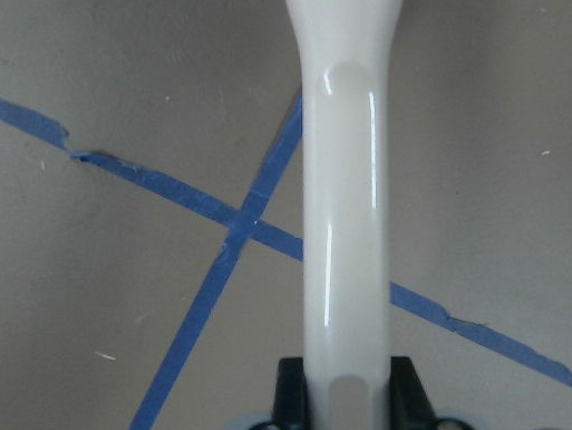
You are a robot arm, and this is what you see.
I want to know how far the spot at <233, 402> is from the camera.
25.9 cm.
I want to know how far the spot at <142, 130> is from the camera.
22.0 cm.
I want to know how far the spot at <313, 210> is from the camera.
14.2 cm.
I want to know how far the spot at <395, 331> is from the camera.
24.8 cm.
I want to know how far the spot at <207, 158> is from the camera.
22.3 cm.
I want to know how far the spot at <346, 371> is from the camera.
13.9 cm.
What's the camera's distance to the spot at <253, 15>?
20.5 cm.
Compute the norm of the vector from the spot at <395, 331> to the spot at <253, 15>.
15.7 cm.
